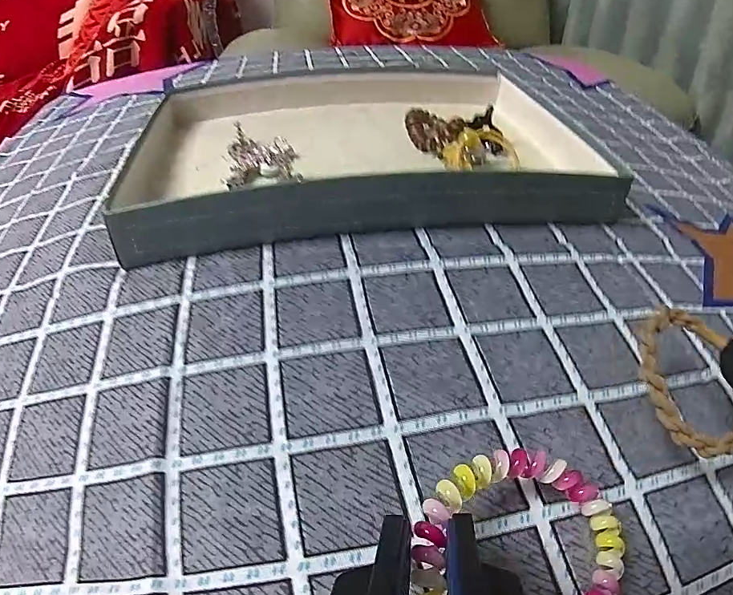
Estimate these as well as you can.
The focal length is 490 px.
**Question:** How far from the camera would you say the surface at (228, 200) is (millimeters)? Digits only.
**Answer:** 229

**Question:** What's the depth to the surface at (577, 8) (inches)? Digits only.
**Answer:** 48.4

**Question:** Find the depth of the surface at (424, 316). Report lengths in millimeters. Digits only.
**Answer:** 212

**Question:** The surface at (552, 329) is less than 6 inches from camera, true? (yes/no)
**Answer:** No.

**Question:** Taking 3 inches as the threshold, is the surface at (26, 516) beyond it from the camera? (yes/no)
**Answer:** Yes.

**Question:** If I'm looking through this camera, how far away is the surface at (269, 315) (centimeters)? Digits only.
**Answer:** 21.1

